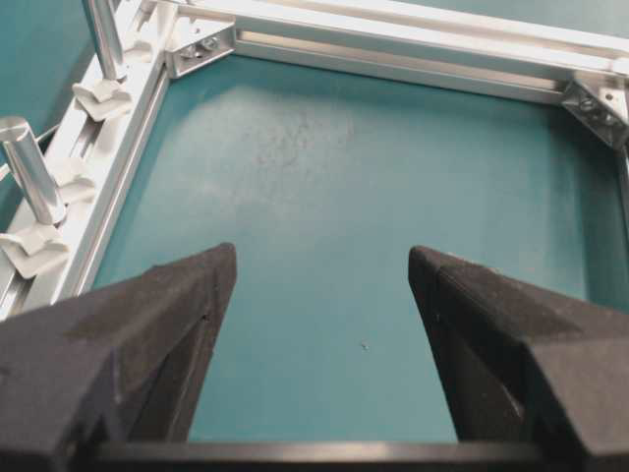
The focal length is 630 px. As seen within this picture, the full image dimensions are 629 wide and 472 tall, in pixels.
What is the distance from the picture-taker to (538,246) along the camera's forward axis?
296 mm

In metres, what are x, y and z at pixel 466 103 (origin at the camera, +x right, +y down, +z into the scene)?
(0.089, -0.071, 0.344)

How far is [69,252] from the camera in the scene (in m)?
0.24

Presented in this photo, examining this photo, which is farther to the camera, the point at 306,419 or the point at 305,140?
the point at 305,140

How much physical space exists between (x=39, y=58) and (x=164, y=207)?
0.12 meters

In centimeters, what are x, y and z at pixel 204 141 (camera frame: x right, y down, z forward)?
(-5.0, -4.6, 31.5)

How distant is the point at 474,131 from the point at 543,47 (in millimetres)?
58

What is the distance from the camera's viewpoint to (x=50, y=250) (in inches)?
9.37

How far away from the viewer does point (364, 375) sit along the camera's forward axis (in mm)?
255

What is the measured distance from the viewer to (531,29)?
13.09 inches

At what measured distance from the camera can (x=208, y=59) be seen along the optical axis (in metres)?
0.34

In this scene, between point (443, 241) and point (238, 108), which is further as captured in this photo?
point (238, 108)

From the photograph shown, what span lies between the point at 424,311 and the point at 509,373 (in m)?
0.06

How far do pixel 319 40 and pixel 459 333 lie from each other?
0.818 feet

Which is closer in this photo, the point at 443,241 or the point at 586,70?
the point at 443,241

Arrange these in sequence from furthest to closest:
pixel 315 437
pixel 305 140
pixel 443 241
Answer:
pixel 305 140
pixel 443 241
pixel 315 437

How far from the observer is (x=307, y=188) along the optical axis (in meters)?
0.30

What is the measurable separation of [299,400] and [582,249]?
0.15 meters

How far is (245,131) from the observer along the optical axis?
320 mm

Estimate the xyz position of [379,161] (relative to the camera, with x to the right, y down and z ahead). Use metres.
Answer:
(0.039, -0.036, 0.317)

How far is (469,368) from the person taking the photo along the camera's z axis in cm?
13.0

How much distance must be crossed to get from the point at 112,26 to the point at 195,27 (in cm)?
6.5

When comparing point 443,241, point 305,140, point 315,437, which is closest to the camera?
point 315,437
